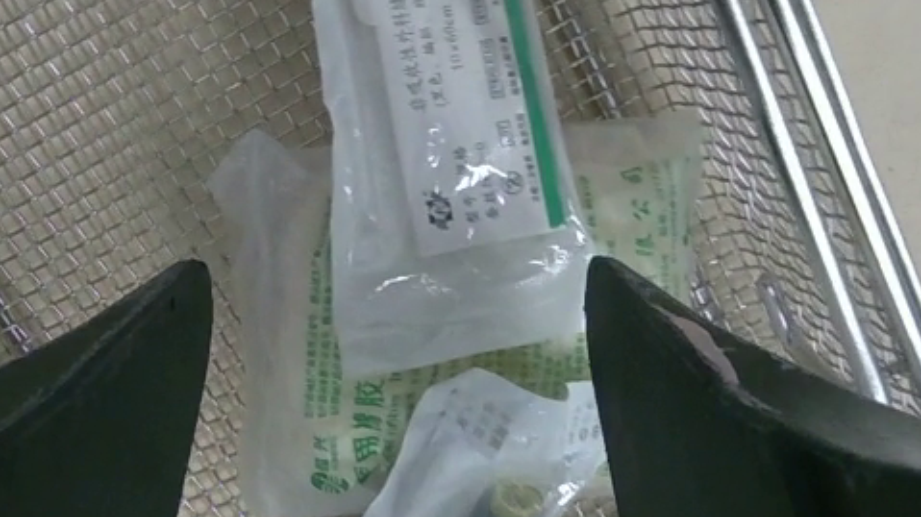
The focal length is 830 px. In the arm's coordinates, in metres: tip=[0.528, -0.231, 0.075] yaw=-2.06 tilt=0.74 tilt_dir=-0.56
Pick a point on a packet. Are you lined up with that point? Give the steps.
Packet: pixel (502, 456)
Where the gripper would land if lowered straight down: (390, 259)
Offset right in the picture ~ 0.023 m
Offset up in the picture ~ -0.042 m
Picture right, in the arm's axes = (cos(yaw), sin(yaw)) = (cos(-2.06), sin(-2.06)) = (-0.470, -0.883)
Picture up, in the arm's axes = (-sin(yaw), cos(yaw)) = (0.883, -0.470)
Move = offset right * picture right + offset up * picture up = 0.023 * (-0.470, -0.883) + (-0.042) * (0.883, -0.470) = (-0.048, -0.001) m
Goal = tip + move = (0.528, -0.231) + (-0.048, -0.001) = (0.480, -0.232) m
Length of the move = sqrt((-0.048)**2 + (-0.001)**2) = 0.048 m
Lined up (within 0.02 m)? 0.048 >= 0.02, so no
